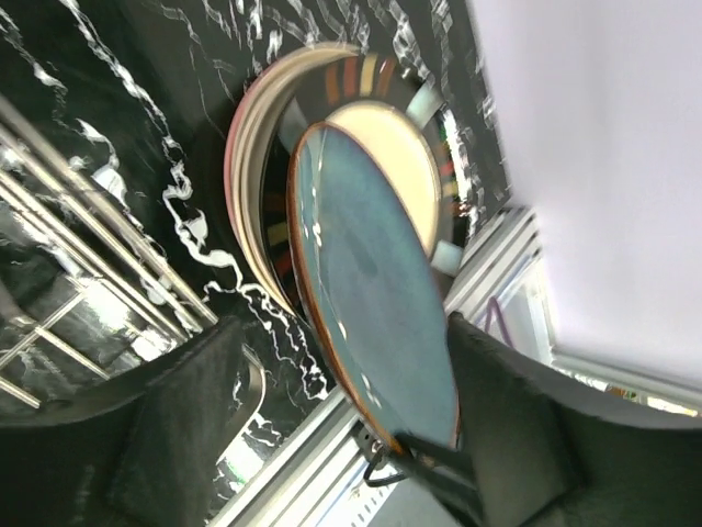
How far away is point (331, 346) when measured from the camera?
0.185m

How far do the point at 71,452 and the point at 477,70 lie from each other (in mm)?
541

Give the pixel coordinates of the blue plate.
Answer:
[373, 275]

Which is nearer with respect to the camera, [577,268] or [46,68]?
[46,68]

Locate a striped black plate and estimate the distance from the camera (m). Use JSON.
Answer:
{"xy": [362, 82], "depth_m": 0.306}

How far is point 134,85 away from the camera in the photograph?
261mm

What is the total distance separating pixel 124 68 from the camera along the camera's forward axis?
256 millimetres

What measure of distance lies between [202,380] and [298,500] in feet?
1.164

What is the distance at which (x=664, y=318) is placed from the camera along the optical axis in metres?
0.583

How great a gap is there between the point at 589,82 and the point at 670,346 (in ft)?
1.297

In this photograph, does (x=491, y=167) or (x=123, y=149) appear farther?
(x=491, y=167)

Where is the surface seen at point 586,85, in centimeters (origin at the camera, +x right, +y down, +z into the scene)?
(25.7, -20.0, 46.5)

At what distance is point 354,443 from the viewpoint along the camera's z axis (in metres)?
0.437

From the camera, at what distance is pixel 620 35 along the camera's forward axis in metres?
0.419

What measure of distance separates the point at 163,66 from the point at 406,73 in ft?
0.568

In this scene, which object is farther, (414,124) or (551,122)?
(551,122)

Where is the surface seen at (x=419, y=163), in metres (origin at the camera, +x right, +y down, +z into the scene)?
(0.058, -0.090, 0.368)

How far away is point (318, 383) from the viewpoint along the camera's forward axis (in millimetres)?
395

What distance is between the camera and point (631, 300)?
0.598m
